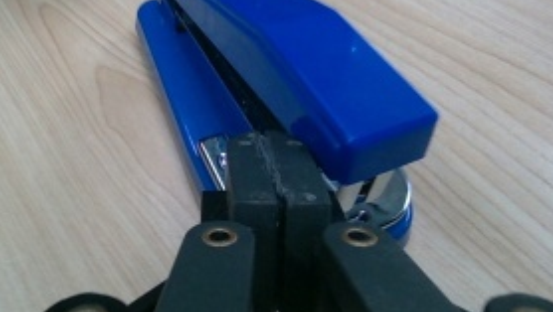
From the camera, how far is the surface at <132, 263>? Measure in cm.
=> Maybe 13.0cm.
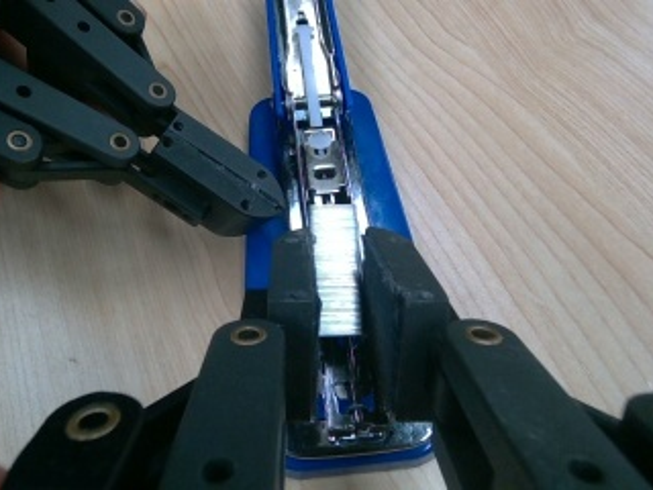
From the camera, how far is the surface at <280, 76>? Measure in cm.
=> Maybe 15.2cm.
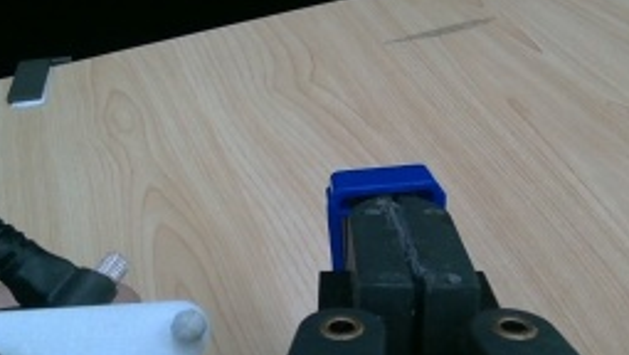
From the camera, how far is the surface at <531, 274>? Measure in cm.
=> Maybe 24.3cm.
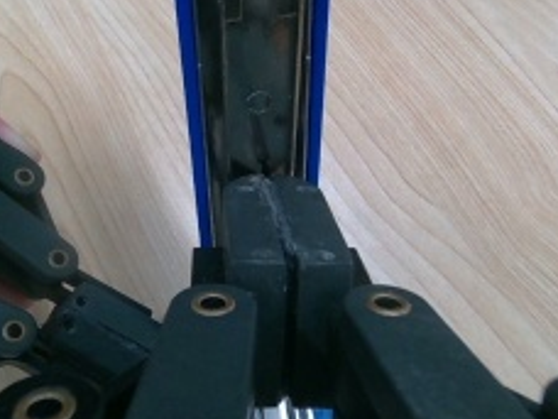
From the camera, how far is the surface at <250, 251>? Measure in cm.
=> Maybe 8.0cm.
